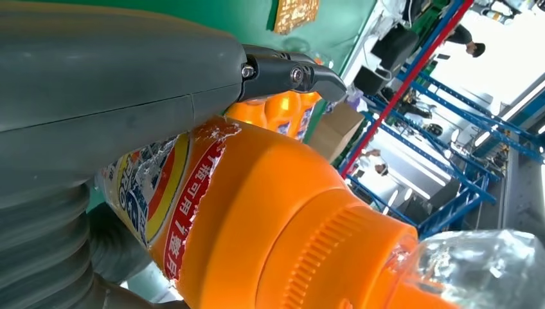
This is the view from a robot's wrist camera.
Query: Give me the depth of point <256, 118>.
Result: It's roughly 17.2 inches from the lens.
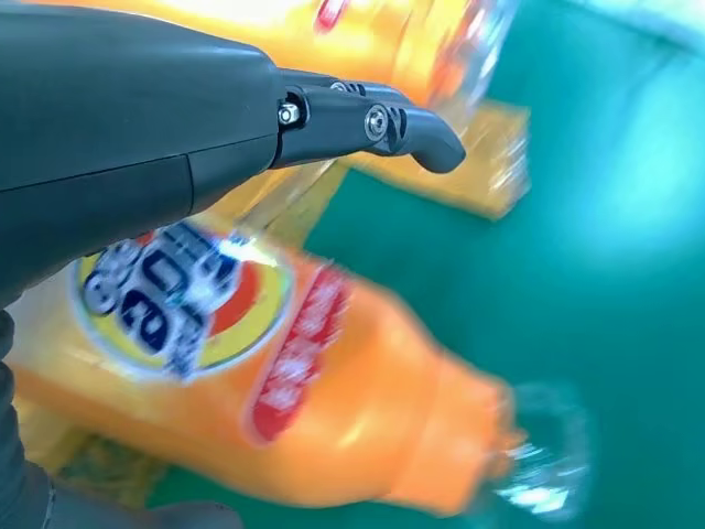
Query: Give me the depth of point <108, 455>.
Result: It's roughly 6.4 inches from the lens.
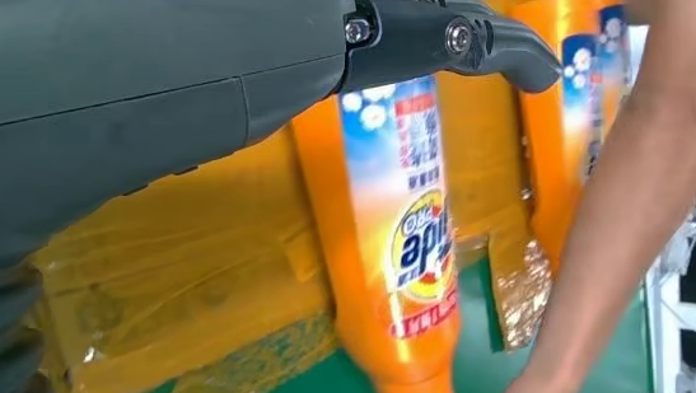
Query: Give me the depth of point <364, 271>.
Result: It's roughly 12.5 inches from the lens.
